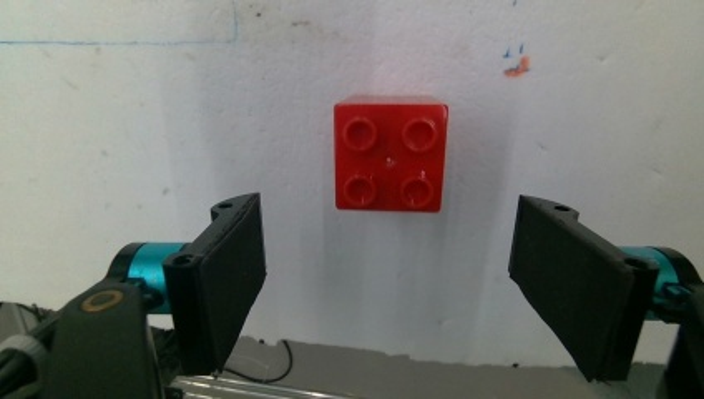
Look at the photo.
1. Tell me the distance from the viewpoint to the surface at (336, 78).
~13.2 cm
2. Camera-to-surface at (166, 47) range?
~13.5 cm
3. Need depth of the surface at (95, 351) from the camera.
~5.2 cm
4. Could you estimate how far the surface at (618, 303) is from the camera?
~6.6 cm
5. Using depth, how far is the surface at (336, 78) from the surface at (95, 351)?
~10.9 cm
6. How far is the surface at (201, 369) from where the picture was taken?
~7.1 cm
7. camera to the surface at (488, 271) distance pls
~15.1 cm
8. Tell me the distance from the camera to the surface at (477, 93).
~12.9 cm
